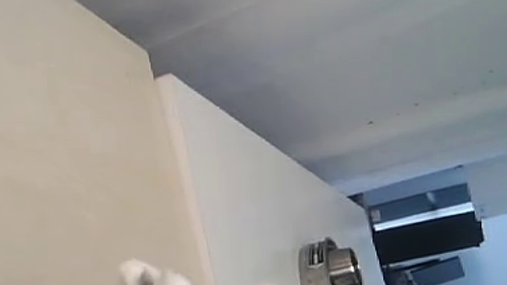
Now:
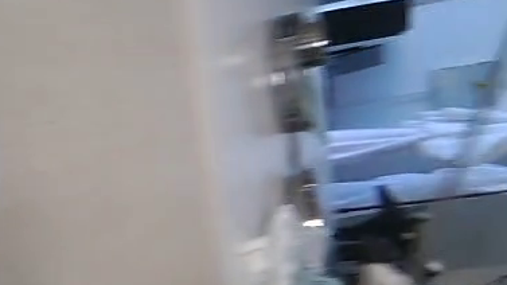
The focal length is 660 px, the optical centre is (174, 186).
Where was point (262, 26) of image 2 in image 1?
[292, 253]
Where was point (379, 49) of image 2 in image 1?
[459, 260]
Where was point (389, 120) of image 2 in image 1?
out of view
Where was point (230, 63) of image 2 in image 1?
out of view
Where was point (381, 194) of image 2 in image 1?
out of view
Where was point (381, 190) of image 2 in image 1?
out of view
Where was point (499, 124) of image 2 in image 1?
out of view
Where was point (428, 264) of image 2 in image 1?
out of view
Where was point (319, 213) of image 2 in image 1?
out of view
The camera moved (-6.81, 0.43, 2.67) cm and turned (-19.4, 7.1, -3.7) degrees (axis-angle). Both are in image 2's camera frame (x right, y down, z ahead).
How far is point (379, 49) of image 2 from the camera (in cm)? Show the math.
Match in image 1: (459, 260)
Lens distortion: small
Corrected for the turn = (459, 260) rotated by (19.4, -7.1, 3.7) degrees = (371, 51)
Parallax in x = 371 - 379 = -8 px, too small to triangulate
Depth ~ 512.2 cm
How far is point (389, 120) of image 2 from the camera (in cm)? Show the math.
Match in image 1: out of view, so can't triangulate
Depth ~ 524.0 cm
